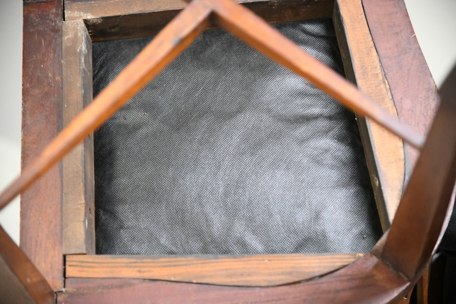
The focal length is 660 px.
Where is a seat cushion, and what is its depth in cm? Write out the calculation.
Location: (231, 155)
Edge pixels: (94, 142), (366, 167)
Size in the image = √((366 − 94)² + (167 − 142)²) = 273 px
Real size ≈ 33.0 cm
Depth = focal length × real size ÷ size in the image = 660 × 33.0 ÷ 273 = 79.8 cm
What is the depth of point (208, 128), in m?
0.82
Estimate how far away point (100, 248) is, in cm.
76.6
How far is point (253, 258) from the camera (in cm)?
69.4
